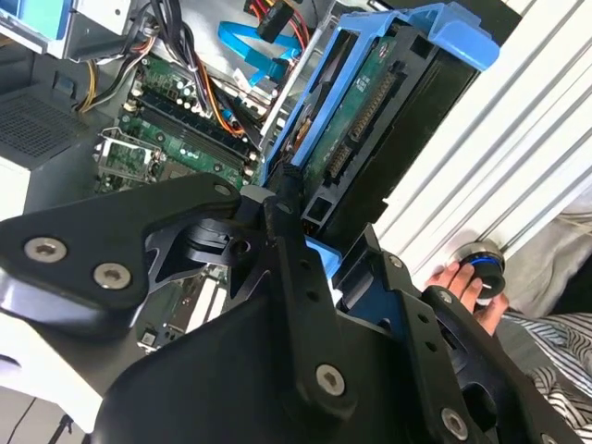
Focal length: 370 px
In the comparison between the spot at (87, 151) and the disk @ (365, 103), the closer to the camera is the disk @ (365, 103).
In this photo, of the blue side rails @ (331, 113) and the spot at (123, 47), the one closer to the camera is the blue side rails @ (331, 113).
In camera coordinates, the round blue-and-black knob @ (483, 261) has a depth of 48.8 centimetres.
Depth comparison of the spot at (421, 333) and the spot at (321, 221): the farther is the spot at (321, 221).
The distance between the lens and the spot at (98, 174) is 47.1 centimetres.
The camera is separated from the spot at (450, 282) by 49.9 centimetres.
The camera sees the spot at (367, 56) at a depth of 14.2 centimetres.
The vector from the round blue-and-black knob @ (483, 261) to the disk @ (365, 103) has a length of 44.1 centimetres.
